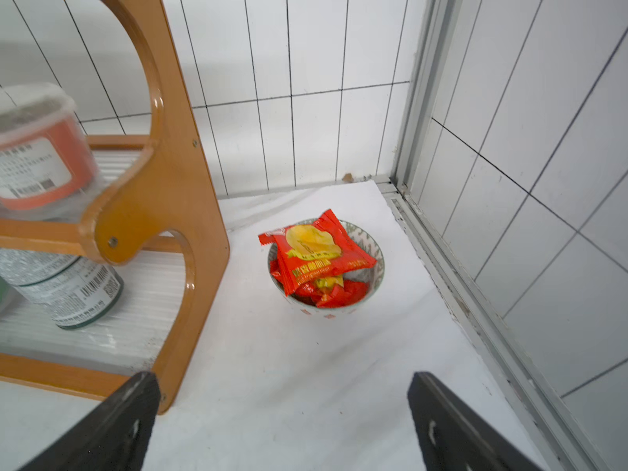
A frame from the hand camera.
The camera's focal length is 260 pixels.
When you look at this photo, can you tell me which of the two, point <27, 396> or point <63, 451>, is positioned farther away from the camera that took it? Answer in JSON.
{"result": "point <27, 396>"}
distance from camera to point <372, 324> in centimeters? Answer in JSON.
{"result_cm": 28.7}
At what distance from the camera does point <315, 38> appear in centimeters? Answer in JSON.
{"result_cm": 35.9}
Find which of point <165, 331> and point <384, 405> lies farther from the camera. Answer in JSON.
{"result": "point <165, 331>"}
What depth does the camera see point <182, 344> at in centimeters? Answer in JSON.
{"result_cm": 23.5}
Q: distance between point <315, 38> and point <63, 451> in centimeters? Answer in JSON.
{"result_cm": 42.8}
